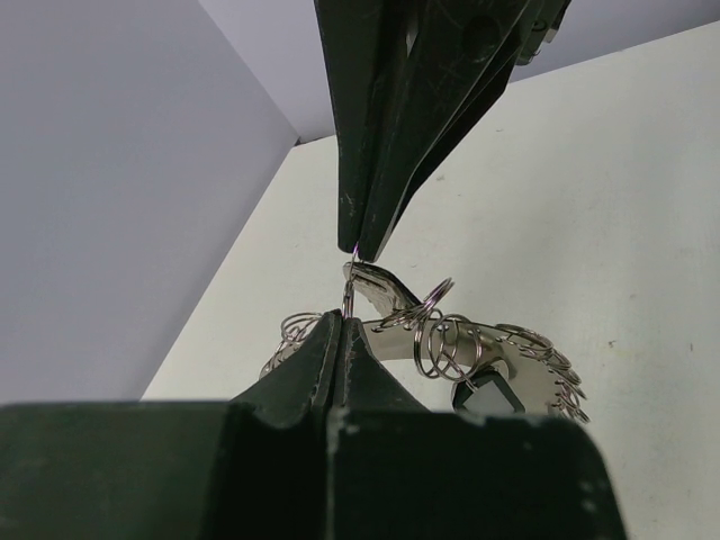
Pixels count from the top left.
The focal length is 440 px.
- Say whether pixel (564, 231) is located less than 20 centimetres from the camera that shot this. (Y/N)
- N
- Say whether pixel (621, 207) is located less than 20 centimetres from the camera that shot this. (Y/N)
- N
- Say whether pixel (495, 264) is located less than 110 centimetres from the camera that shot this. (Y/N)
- Y
